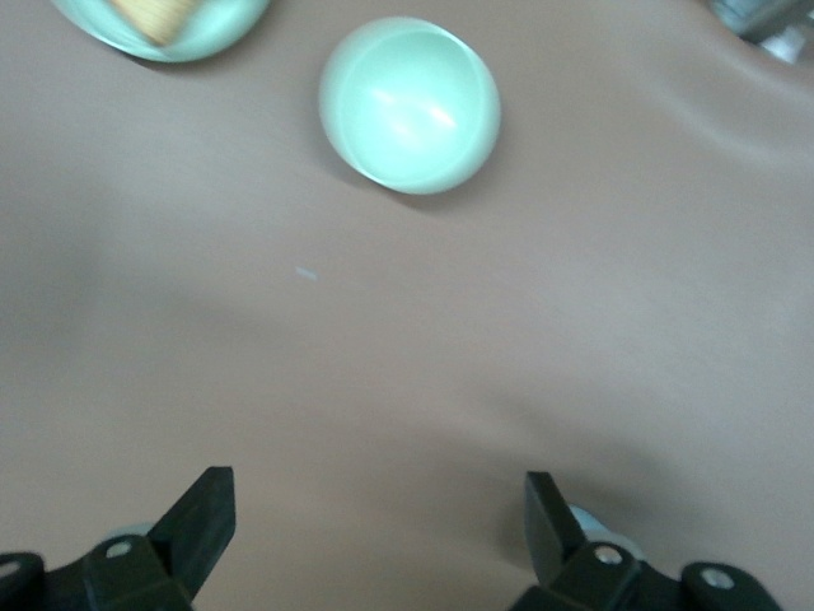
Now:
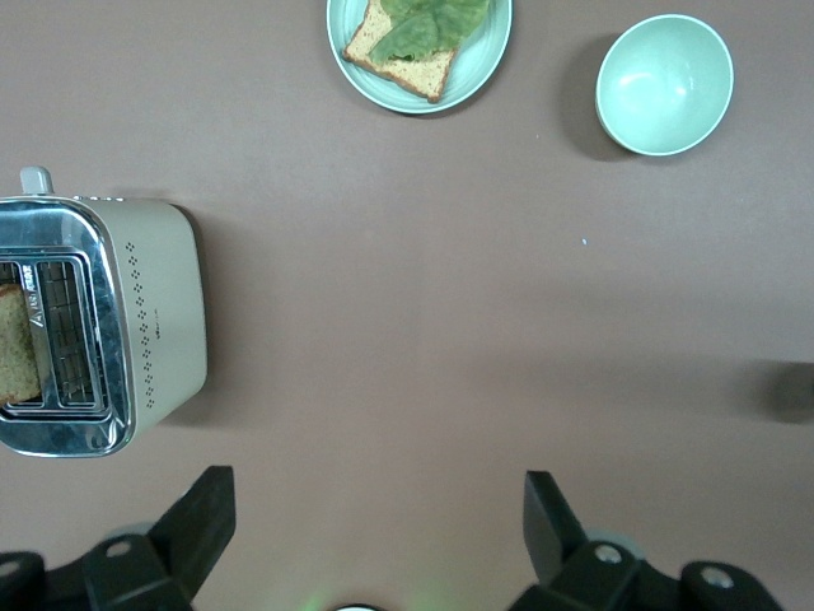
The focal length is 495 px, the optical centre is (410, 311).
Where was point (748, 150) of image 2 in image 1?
[510, 220]
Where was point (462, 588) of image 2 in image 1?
out of view
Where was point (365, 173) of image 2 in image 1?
[59, 109]
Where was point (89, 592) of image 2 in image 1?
on the gripper
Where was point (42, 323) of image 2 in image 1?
out of view
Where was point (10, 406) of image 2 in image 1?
out of view
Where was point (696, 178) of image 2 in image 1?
[447, 234]
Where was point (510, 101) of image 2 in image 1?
[255, 80]
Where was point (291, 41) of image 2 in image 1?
out of view
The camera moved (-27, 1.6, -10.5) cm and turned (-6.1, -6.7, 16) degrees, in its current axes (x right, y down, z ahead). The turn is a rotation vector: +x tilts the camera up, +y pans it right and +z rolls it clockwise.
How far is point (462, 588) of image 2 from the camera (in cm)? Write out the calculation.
Match in image 1: out of view, so can't triangulate
Depth by eye ≈ 68.6 cm
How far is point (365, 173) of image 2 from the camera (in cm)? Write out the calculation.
Match in image 1: (59, 109)
Lens distortion: small
Corrected for the turn = (59, 109) rotated by (6.1, 6.7, -16) degrees = (82, 159)
Shift in x = 82 - 365 = -283 px
Pixels from centre = 82 - 410 = -328 px
Depth = (focal length * move right - pixels from centre * move ahead) / shift = (495 * (-27) - (-328) * (-10.5)) / (-283) = (-13365 - 3444) / (-283) = -16809 / (-283) = 59.4 cm
